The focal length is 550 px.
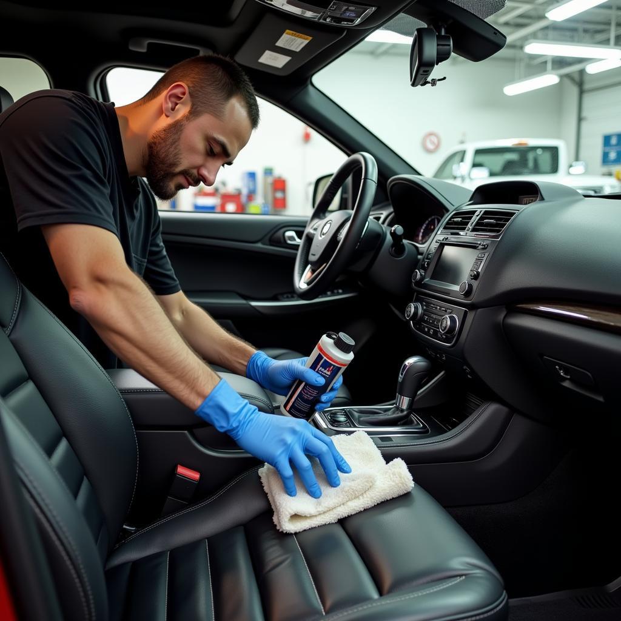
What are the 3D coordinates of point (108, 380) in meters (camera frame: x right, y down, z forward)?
(-0.33, 0.11, 0.91)

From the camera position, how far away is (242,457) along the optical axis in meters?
1.03

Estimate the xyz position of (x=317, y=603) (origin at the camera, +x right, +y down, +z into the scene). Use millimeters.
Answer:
(9, 382, 721)

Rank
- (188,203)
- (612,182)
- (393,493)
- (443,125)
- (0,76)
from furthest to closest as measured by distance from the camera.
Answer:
(443,125), (188,203), (612,182), (0,76), (393,493)

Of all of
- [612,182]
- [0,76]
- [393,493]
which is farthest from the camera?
[612,182]

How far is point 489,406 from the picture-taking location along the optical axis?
1.24 metres

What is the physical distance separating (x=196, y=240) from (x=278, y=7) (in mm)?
956

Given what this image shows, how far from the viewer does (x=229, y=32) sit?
1693mm

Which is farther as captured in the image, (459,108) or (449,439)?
(459,108)

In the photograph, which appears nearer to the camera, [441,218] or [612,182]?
[441,218]

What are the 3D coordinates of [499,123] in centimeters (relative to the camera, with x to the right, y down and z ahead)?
(320, -317, 937)

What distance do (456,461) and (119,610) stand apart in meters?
0.77

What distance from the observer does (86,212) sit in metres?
0.93

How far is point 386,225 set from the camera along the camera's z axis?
189 centimetres

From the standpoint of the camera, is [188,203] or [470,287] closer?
[470,287]

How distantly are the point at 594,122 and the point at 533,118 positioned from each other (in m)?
0.99

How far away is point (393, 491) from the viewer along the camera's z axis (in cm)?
90

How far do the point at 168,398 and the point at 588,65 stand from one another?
8.08 meters

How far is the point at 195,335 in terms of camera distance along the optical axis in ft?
4.75

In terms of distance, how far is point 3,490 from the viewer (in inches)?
19.2

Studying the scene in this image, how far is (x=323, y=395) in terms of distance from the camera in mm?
1104

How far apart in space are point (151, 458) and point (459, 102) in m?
9.13

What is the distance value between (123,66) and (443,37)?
1.08m
